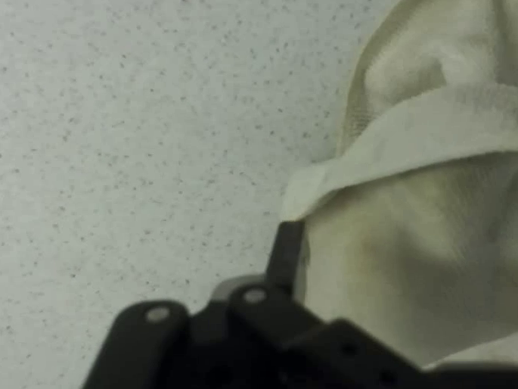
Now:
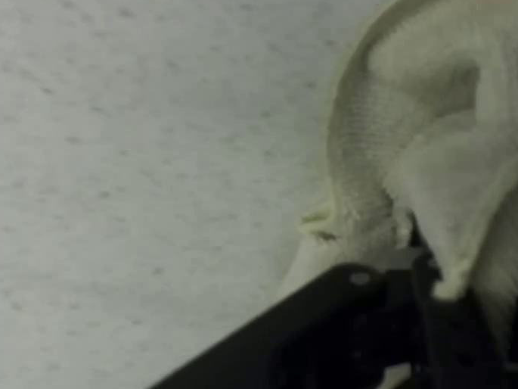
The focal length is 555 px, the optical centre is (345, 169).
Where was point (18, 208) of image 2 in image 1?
[225, 259]
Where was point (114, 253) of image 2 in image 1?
hidden
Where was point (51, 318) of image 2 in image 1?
hidden
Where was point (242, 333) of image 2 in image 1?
on the gripper
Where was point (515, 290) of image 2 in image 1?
on the gripper
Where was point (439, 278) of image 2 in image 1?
on the gripper
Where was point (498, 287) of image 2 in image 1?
on the gripper
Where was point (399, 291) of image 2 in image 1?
on the gripper
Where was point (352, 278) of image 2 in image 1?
on the gripper
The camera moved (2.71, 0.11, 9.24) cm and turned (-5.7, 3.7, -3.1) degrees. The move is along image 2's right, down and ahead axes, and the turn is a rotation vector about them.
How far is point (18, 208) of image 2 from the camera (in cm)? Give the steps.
Match in image 1: (225, 259)
Lens distortion: small
Corrected for the turn = (225, 259) rotated by (5.7, -3.7, 3.1) degrees = (185, 196)
Parallax in x = 185 - 18 = 167 px
Pixels from centre = 185 - 345 = -160 px
Depth = (focal length · move right - pixels from centre · move ahead) / parallax = (555 · 2.71 - (-160) · 9.24) / 167 = (1504.05 - (-1478.4)) / 167 = 2982.45 / 167 = 17.9 cm
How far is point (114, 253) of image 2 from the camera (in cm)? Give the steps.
Match in image 1: hidden, so can't triangulate
Depth ≈ 18.9 cm
